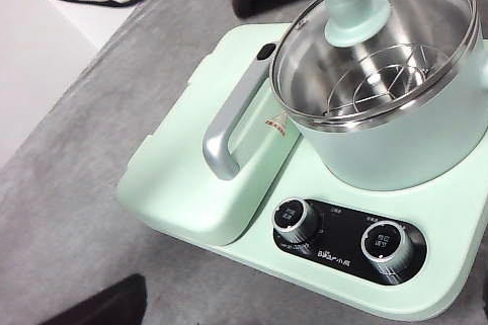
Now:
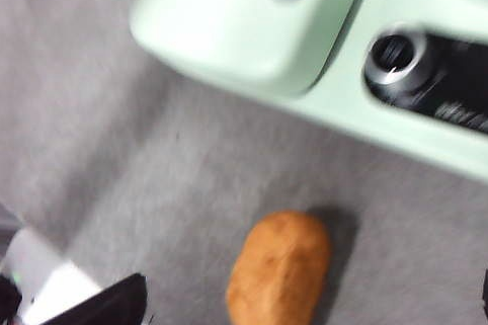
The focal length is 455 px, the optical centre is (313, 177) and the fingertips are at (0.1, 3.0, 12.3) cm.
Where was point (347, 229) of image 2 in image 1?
out of view
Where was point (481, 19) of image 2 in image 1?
[346, 195]
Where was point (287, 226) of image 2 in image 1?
out of view
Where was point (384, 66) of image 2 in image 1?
[283, 223]
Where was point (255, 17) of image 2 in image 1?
[204, 189]
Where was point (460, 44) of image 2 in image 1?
[331, 209]
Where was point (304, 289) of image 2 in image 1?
out of view
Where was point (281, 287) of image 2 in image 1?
out of view
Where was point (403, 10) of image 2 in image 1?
[300, 187]
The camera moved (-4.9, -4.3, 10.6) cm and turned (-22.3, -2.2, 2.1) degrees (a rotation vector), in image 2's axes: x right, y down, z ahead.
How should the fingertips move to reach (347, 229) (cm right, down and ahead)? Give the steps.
In image 1: out of view, so can't triangulate
Depth ≈ 31.0 cm
Right of the camera = (x - centre x) × depth / focal length = (347 - 313) × 31.0 / 455 = 2.3 cm
Down from the camera = (y - centre y) × depth / focal length = (229 - 177) × 31.0 / 455 = 3.5 cm
From the fingertips = (right, down, depth) - fingertips = (2.3, 3.5, 31.0) - (0.1, 3.0, 12.3) = (2.2, 0.5, 18.7) cm
Would closing now pinch that exact spot? no
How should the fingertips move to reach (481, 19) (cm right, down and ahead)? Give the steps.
In image 1: (346, 195)
Lens distortion: small
Without the rotation = (346, 195) rotated by (22.3, 2.2, -2.1) degrees = (364, 9)
Shift in x = 364 - 481 = -117 px
Pixels from centre = 364 - 313 = 51 px
Depth = (focal length × move right - pixels from centre × move ahead) / shift = (455 × (-4.9) - 51 × 10.6) / (-117) = (-2229.5 - 540.6) / (-117) = -2770.1 / (-117) = 23.7 cm
Right of the camera = (x - centre x) × depth / focal length = (481 - 313) × 23.7 / 455 = 8.8 cm
Down from the camera = (y - centre y) × depth / focal length = (19 - 177) × 23.7 / 455 = -8.2 cm
From the fingertips = (right, down, depth) - fingertips = (8.8, -8.2, 23.7) - (0.1, 3.0, 12.3) = (8.7, -11.2, 11.4) cm
Would closing now pinch that exact spot? no
